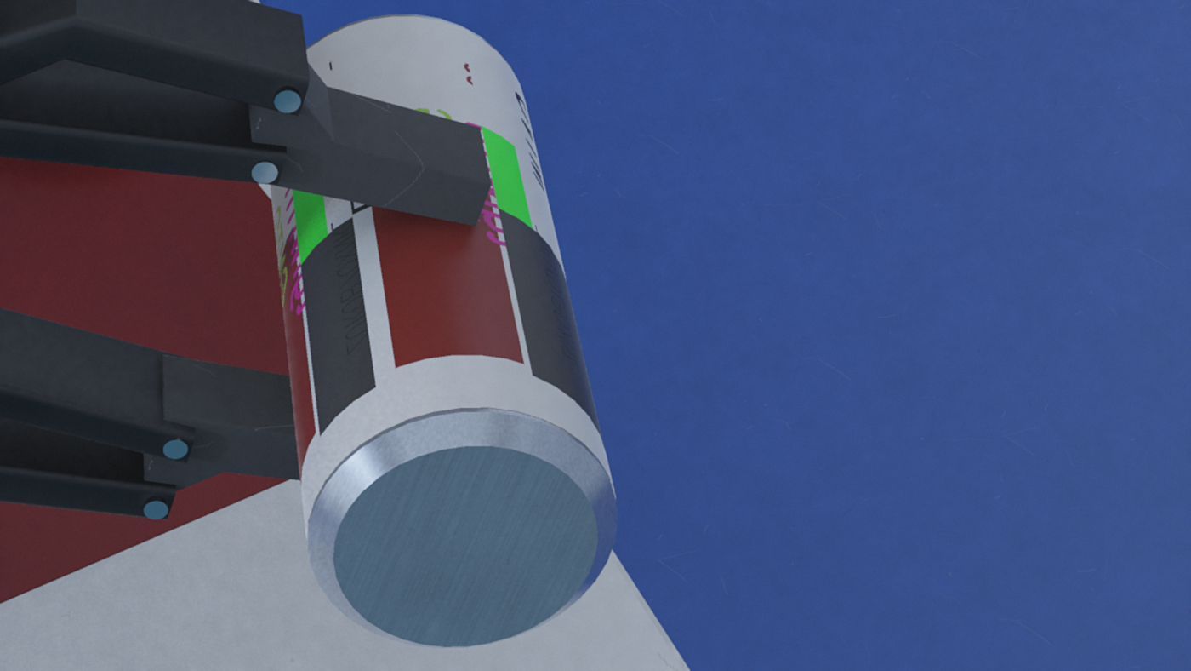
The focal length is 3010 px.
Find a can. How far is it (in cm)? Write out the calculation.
Pixel: (441, 371)
Endpoints: (286, 346), (573, 315)
Size in pixels = √((573 − 286)² + (346 − 315)²) = 289 px
Physical size ≈ 5.2 cm
Distance = focal length × physical size ÷ size in pixels = 3010 × 5.2 ÷ 289 = 54.2 cm
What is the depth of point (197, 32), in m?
0.511
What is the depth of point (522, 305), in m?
0.526
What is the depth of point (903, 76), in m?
1.872
